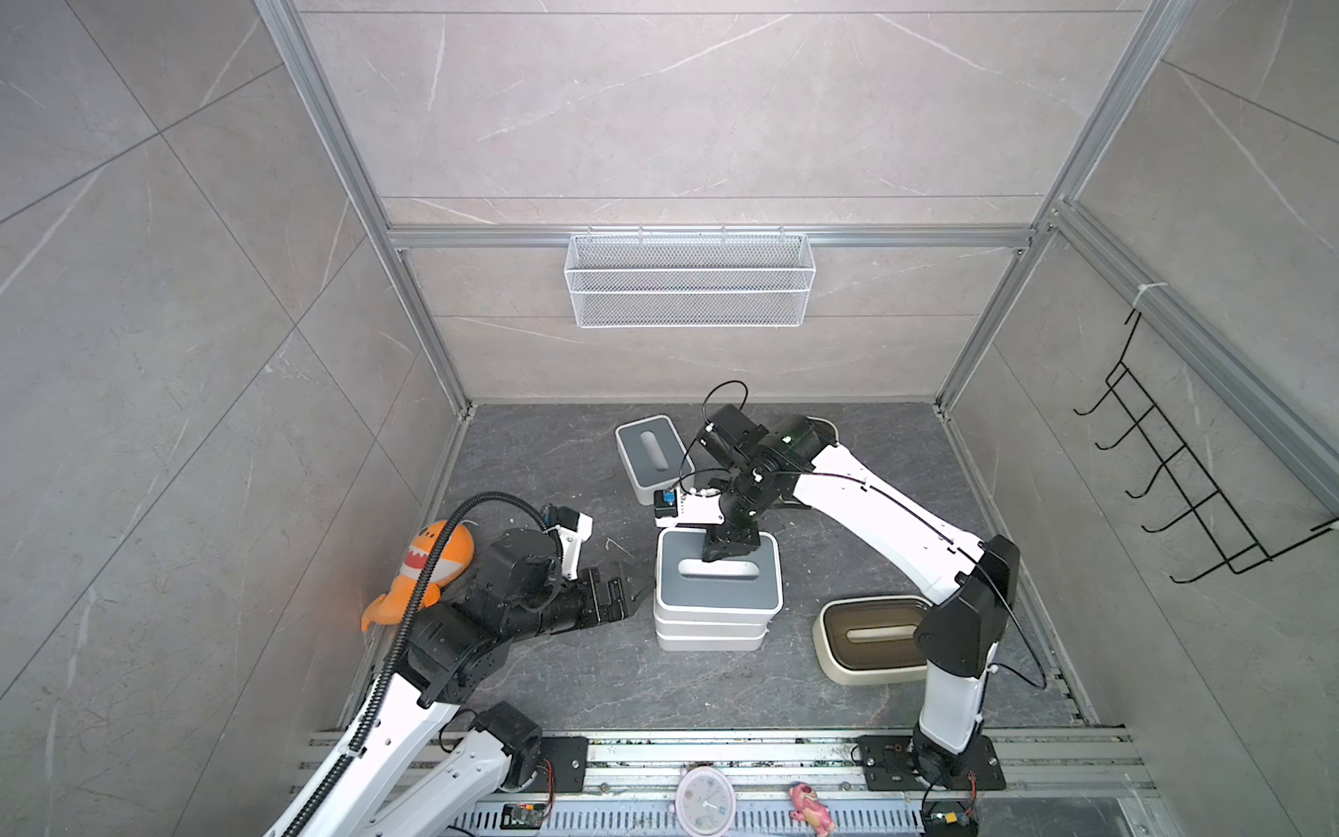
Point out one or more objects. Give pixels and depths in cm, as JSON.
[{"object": "bamboo lid tissue box", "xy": [667, 625], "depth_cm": 80.1}]
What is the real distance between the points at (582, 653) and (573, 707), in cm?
8.3
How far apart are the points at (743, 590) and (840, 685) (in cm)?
26.0
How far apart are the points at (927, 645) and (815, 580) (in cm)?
43.2
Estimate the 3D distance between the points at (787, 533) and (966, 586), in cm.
54.8
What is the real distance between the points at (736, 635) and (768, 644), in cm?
8.6
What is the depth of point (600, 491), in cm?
106.9
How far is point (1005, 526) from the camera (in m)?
1.073
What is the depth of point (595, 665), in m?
0.847
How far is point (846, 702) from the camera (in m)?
0.810
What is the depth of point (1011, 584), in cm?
48.2
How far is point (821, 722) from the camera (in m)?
0.791
